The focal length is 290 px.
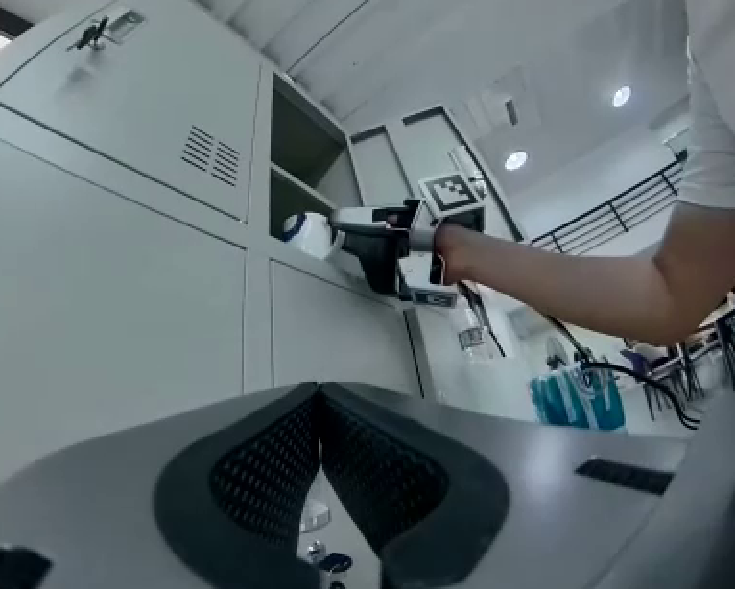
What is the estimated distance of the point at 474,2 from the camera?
111.4cm

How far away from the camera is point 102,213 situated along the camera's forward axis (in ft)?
0.485

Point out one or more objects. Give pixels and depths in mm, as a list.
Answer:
- cup (304, 231): 395 mm

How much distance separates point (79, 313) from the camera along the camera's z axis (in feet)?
0.407

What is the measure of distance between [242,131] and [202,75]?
104mm

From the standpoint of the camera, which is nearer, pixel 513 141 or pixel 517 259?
pixel 517 259

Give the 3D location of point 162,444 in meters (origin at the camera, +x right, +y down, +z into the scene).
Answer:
(-0.051, 0.042, 0.062)

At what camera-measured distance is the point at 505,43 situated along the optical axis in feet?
4.431

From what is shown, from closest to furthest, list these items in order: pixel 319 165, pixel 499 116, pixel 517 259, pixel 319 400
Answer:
pixel 319 400 → pixel 517 259 → pixel 319 165 → pixel 499 116

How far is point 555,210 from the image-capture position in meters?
5.665

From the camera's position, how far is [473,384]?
704 millimetres

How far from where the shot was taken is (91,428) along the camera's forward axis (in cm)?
11.4

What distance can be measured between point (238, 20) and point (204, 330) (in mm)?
1682

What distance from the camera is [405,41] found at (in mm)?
1292

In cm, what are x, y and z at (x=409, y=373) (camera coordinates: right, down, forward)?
(6.6, 12.1, 45.4)

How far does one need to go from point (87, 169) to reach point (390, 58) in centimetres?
182.6

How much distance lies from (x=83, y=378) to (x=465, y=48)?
2.127m

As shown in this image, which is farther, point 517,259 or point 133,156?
point 517,259
